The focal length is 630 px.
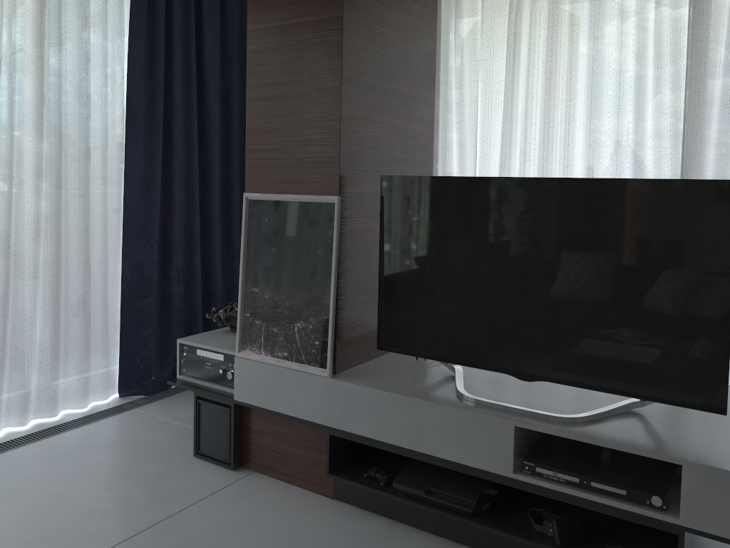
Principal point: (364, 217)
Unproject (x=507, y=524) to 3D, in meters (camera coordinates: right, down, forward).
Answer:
(0.47, 1.02, 2.10)

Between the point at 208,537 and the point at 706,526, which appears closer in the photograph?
the point at 706,526

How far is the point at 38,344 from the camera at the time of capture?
3.21 meters

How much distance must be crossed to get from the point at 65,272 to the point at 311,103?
5.84 ft

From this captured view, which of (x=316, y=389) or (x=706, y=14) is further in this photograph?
(x=706, y=14)

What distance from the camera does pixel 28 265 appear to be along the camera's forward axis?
312 cm

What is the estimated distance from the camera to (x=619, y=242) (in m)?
2.03

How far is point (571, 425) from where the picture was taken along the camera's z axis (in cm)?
200

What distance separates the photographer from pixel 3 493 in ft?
8.18

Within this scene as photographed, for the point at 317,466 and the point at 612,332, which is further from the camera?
the point at 317,466

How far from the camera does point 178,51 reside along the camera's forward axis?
382 centimetres

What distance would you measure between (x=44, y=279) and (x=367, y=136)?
1.89m

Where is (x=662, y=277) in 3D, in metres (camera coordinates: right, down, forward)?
(0.93, 0.19, 1.96)

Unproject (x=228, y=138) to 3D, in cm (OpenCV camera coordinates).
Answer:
(-91, -53, 421)

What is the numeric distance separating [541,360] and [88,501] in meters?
1.81

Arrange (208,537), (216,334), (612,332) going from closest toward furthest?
(612,332), (208,537), (216,334)

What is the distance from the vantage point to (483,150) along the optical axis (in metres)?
3.70

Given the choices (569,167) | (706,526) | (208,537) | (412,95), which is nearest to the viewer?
(706,526)

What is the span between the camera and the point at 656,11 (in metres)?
3.15

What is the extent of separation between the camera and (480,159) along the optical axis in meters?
3.71

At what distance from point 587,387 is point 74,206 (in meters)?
2.67

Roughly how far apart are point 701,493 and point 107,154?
3.12 metres

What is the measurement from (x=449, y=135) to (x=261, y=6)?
61.8 inches
